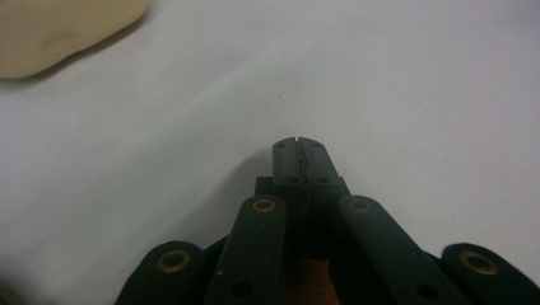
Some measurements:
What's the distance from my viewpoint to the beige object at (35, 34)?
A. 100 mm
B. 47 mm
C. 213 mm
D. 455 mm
A
